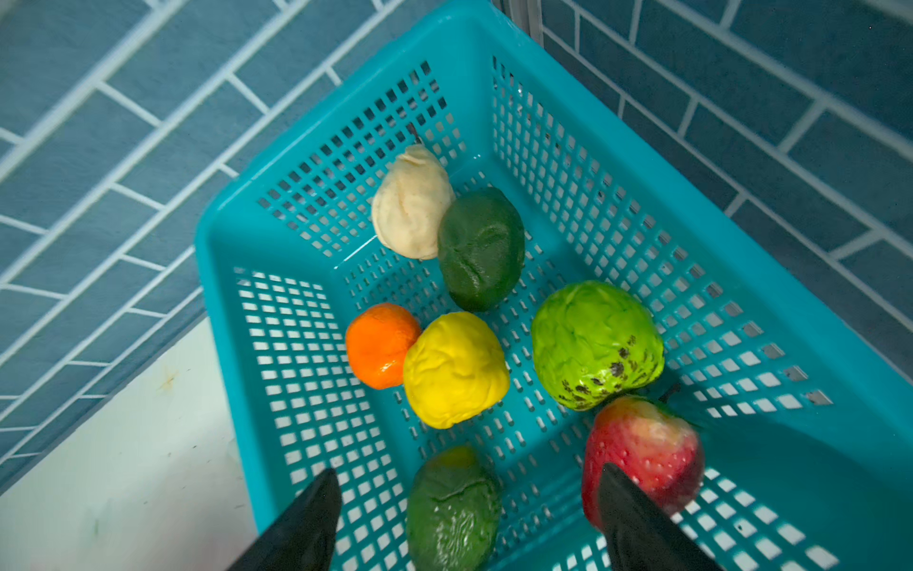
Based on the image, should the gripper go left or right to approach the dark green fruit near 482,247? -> right
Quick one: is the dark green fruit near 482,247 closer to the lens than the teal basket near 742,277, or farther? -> farther
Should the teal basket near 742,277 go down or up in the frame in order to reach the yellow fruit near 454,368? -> down
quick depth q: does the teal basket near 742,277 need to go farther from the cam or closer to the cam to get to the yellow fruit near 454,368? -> farther
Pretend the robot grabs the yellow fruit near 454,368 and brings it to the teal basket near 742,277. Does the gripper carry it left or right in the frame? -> right
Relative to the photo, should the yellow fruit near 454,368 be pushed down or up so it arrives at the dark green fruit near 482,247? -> up
